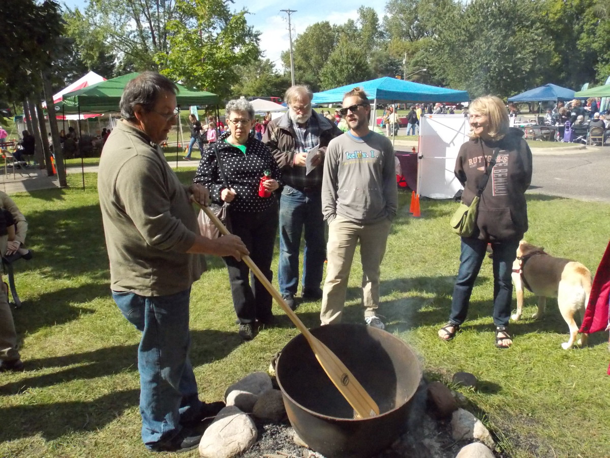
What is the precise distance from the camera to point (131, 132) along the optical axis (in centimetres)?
205

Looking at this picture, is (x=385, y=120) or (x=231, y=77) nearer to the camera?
(x=231, y=77)

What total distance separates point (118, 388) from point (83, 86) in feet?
51.7

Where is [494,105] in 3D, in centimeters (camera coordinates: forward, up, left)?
(318, 88, -135)

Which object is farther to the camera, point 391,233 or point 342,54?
point 342,54

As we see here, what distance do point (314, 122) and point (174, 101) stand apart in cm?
219

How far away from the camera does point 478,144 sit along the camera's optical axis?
3.39 metres

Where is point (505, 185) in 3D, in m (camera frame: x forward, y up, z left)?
(3.30, 0.32, -1.47)

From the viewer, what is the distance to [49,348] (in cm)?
386

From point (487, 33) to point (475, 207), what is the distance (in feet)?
120

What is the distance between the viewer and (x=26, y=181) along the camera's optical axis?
13.6m

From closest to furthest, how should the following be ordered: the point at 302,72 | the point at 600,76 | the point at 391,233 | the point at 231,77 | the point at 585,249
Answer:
the point at 585,249 < the point at 391,233 < the point at 231,77 < the point at 600,76 < the point at 302,72

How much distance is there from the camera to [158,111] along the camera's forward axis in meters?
2.05

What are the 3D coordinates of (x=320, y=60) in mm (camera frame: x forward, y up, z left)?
(76812, 28810, -2659)

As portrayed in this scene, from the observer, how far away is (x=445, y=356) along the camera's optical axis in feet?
11.3

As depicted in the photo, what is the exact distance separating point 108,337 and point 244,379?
173 cm

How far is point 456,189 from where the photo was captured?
8898 mm

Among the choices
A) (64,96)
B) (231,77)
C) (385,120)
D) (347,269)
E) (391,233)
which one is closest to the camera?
(347,269)

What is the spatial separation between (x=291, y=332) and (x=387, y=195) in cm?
146

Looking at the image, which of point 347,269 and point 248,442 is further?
point 347,269

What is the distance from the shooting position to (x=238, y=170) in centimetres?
358

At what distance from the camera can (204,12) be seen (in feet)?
59.7

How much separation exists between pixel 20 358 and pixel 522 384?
382 cm
